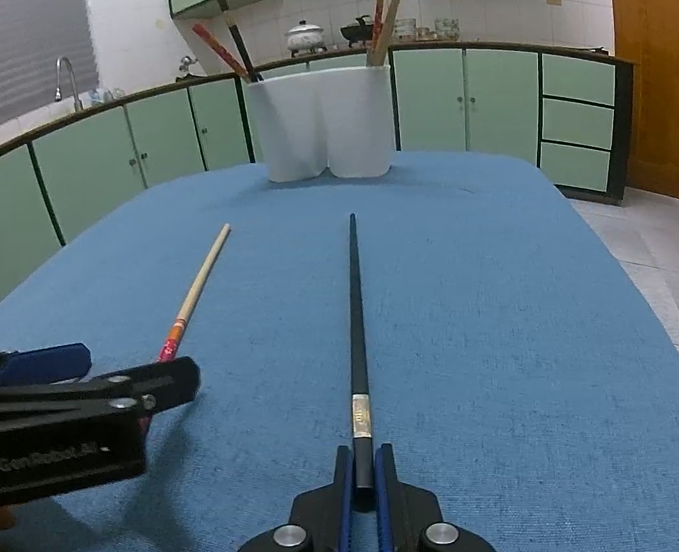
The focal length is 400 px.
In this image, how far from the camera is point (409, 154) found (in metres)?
0.509

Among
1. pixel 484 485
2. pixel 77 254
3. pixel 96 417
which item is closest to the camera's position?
pixel 96 417

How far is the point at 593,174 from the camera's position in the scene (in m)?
1.700

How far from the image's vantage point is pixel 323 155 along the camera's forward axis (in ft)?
1.452

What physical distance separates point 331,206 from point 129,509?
28.7cm

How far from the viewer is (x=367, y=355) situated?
170mm

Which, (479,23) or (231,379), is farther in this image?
(479,23)

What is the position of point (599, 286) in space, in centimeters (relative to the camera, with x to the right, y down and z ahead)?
(14.9, -0.1, 19.7)

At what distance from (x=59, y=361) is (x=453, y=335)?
19.7cm

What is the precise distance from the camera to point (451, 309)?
0.193 metres

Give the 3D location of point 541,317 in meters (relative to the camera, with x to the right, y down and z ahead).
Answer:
(0.099, 0.017, 0.178)

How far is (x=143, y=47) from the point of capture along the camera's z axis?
207.4 centimetres

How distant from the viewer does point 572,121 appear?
5.335 feet

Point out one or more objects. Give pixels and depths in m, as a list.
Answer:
- black chopstick [357,328]: 0.183 m

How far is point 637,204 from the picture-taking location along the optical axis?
5.752 feet

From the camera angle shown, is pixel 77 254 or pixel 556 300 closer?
pixel 556 300

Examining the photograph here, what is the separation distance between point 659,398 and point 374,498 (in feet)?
0.411

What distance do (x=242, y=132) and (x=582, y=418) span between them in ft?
8.198
